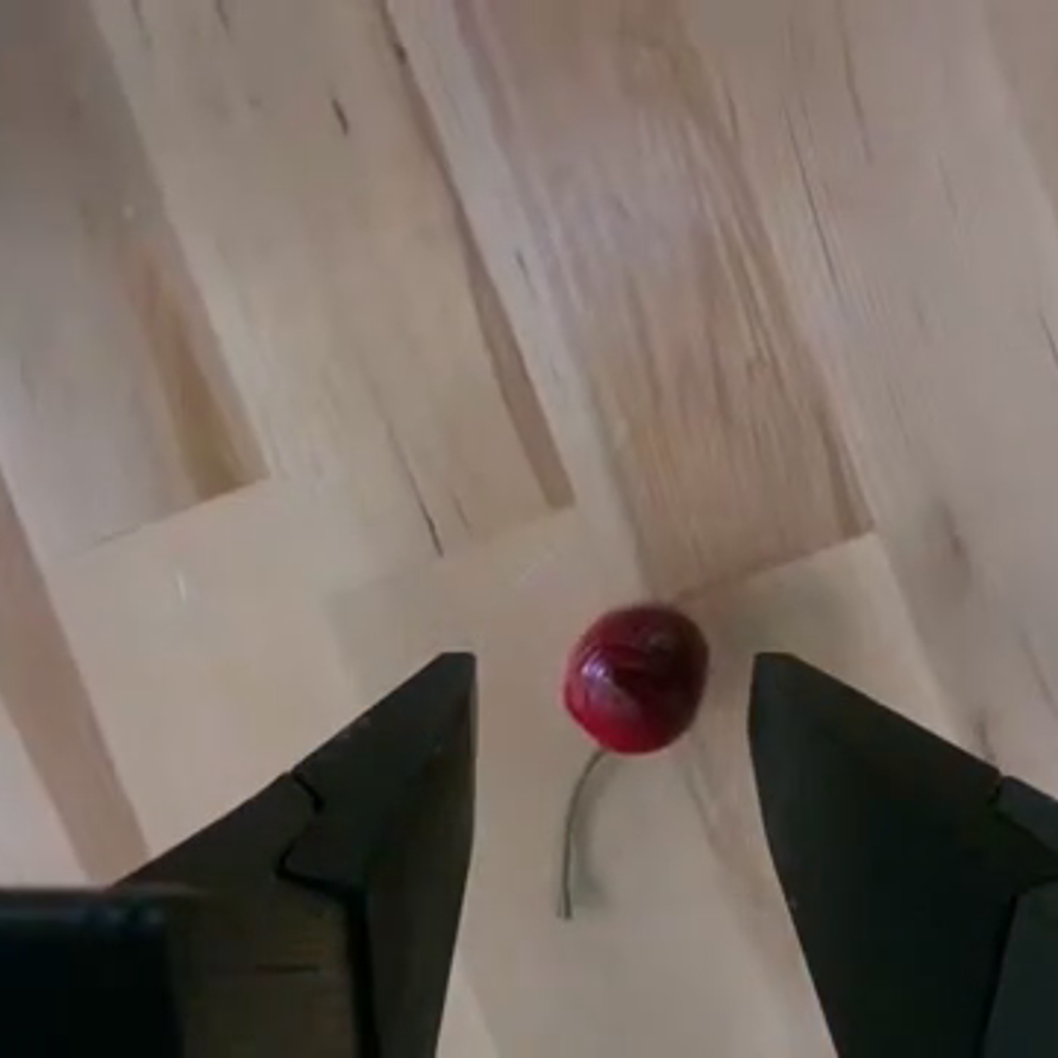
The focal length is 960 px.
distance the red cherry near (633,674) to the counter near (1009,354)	8.1 cm.
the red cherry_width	2.2 cm.
